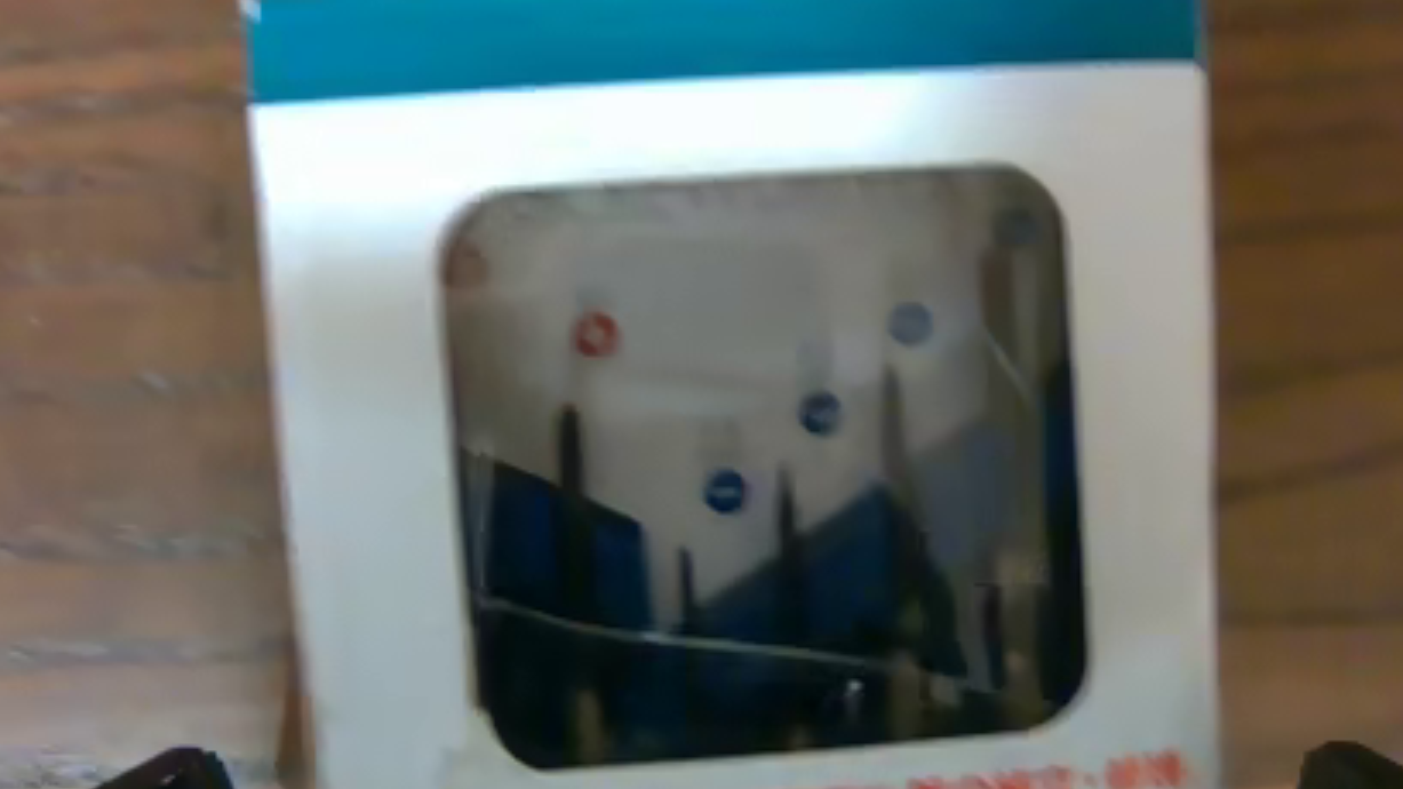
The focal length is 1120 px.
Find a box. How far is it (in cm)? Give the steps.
Pixel: (728, 132)
Edges: (281, 474), (1207, 449)
Apparent size = sqrt((1207 - 281)^2 + (474 - 449)^2) = 926 px
Physical size: about 7.2 cm
Distance from the camera = focal length * physical size / apparent size = 1120 * 7.2 / 926 = 8.7 cm
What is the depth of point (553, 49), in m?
0.082
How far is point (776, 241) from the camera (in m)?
0.099
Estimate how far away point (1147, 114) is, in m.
0.087
